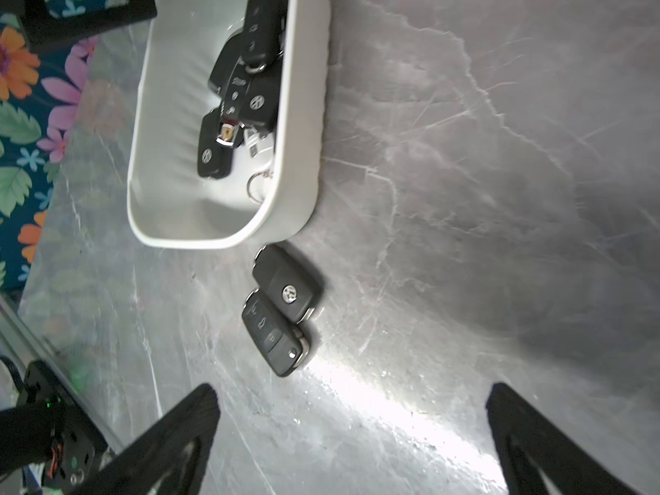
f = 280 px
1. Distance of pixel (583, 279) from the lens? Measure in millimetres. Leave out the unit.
145
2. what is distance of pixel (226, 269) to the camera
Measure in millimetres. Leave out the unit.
270
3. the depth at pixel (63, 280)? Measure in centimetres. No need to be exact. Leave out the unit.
42
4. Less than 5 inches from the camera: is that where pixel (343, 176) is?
nope
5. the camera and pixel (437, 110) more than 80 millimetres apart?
yep
